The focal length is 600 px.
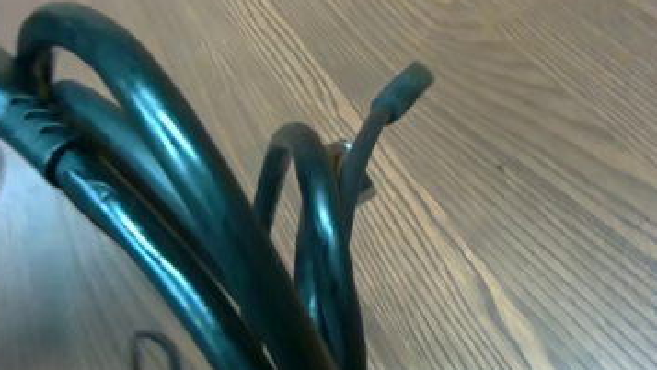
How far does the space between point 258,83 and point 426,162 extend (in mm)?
176

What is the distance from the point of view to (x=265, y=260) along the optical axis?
71 mm

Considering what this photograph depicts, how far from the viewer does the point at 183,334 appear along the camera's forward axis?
1.311ft

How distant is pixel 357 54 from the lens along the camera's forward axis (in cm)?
49.3

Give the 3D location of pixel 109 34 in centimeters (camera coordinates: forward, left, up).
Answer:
(7.5, 2.7, 1.9)

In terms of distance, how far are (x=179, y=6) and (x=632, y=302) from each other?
50.0 centimetres

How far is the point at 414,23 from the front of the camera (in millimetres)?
492

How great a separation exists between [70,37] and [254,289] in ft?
0.133

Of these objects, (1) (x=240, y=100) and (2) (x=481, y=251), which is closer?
(2) (x=481, y=251)

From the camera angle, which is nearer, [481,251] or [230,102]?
[481,251]

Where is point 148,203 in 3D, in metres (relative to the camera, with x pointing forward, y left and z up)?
(0.074, 0.022, -0.002)

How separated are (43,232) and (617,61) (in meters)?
0.461

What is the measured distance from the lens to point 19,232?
1.659ft

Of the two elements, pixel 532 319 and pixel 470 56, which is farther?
pixel 470 56

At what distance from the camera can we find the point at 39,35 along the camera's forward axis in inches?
3.25

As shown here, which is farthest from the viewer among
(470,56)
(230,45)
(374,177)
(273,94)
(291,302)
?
(230,45)

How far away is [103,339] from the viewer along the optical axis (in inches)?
16.42

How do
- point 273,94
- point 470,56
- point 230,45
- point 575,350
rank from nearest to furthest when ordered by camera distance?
point 575,350 → point 470,56 → point 273,94 → point 230,45

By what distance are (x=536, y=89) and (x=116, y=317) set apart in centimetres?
33.6

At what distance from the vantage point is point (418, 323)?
0.350 m

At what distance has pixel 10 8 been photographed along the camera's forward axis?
72.7cm

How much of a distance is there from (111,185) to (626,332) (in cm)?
31.1

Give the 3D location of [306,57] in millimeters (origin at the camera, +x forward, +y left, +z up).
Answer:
(510, 18, 108)
